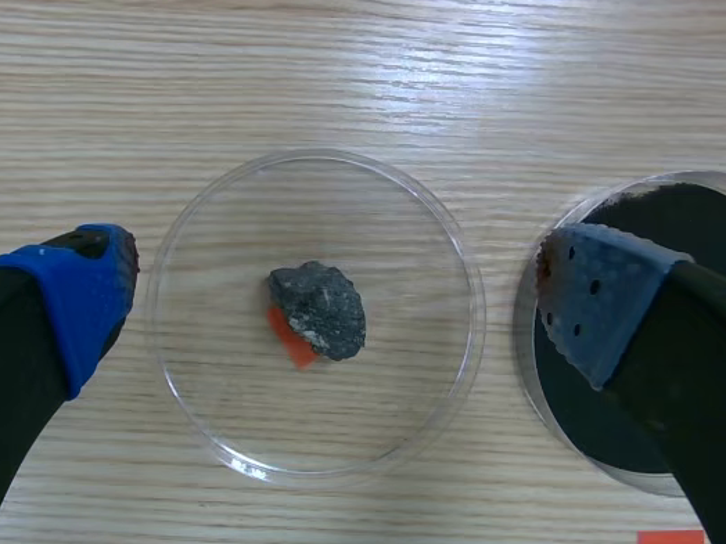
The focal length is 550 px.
How far back from the lens is the powder dish at (600, 429)? Answer in centimetres. Answer: About 15.4 centimetres.
What would a ruler say the grey stone is, lengthwise? Answer in centimetres. Answer: About 3.0 centimetres.
Looking at the picture, what's the actual width of the grey stone? Answer in centimetres. Answer: About 2.0 centimetres.
Q: distance between the stone dish at (453, 242) and the powder dish at (600, 429)? Answer in centimetres. Answer: About 6.8 centimetres.
